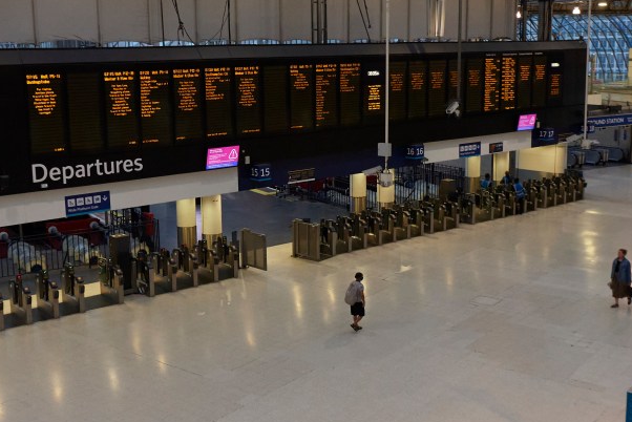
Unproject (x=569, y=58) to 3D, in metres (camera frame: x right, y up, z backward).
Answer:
(7.21, 4.35, -24.30)

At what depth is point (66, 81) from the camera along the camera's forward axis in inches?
536

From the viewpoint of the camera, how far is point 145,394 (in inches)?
412

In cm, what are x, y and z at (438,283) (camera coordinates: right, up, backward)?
(235, -142, -1598)

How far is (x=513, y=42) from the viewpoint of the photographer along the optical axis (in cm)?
2244

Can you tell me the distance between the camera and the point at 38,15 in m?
15.4

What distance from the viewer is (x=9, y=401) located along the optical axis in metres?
10.1

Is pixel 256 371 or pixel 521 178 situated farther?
pixel 521 178

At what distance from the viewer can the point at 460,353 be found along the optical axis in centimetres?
1205

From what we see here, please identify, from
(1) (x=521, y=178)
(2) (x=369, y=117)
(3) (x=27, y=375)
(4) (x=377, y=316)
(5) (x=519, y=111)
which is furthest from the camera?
(1) (x=521, y=178)

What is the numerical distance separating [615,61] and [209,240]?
59.8m

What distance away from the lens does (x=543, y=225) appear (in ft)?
70.9

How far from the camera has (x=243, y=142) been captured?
16.4 m

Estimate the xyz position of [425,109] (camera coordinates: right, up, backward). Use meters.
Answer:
(2.65, 2.46, -20.29)

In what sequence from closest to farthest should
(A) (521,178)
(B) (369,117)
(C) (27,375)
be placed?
1. (C) (27,375)
2. (B) (369,117)
3. (A) (521,178)

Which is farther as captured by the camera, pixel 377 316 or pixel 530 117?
pixel 530 117

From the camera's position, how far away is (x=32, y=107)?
13.2m

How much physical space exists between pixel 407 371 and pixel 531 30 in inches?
2319

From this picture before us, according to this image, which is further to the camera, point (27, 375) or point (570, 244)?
point (570, 244)

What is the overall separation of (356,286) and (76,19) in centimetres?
789

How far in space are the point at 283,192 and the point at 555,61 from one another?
916cm

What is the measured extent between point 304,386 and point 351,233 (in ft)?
27.5

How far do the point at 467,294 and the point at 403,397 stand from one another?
203 inches
